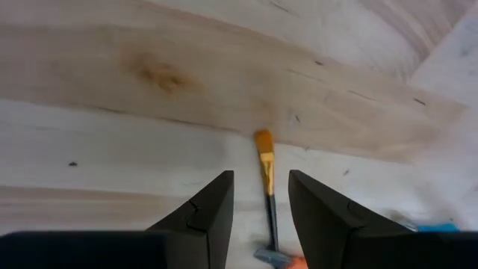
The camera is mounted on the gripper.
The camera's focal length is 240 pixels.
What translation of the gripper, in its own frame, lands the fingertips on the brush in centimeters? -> 0.1cm to the right / 1.6cm up / 0.5cm forward
